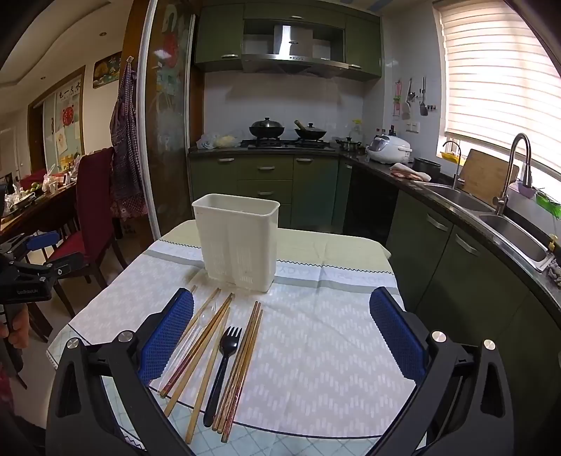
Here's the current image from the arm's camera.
Please tell me the depth of point <399, 154> as seen from the camera.
Answer:
I'd estimate 129.7 cm.
Work out how far point <235, 252> is from the camera's viewpoint.
Answer:
35.9 cm, roughly.
closest to cam between point <308, 182> and point <322, 347>?
Answer:
Point <322, 347>.
in the picture how much farther away point <428, 258> is than point <236, 351>
Answer:
That's about 47.8 cm.
What's the camera depth reading for point <182, 162>?
Answer:
About 155.5 cm.
